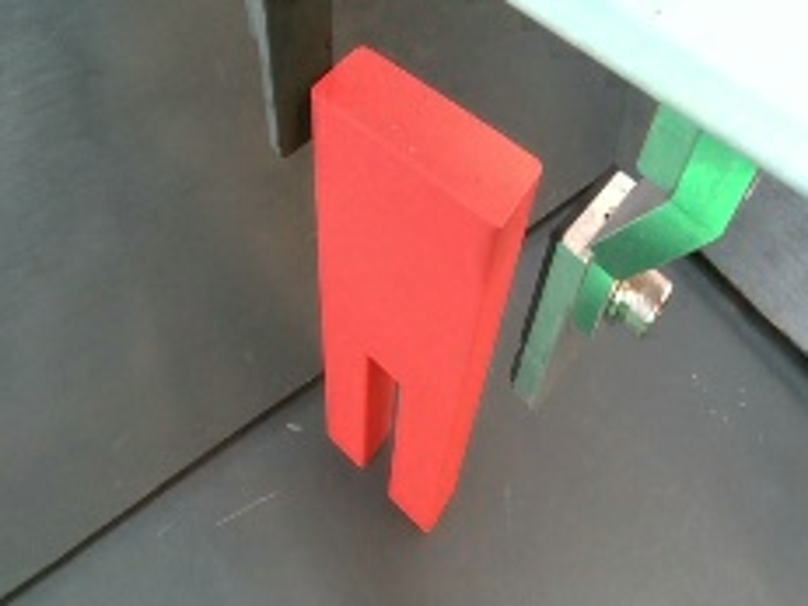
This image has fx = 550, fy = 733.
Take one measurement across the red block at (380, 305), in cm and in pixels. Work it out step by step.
Real size ≈ 14.1 cm
Edges: (343, 446), (436, 97)
Apparent size = √((436 − 343)² + (446 − 97)²) = 361 px
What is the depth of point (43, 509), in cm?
23.3
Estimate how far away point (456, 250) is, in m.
0.15
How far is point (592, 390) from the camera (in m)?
0.29
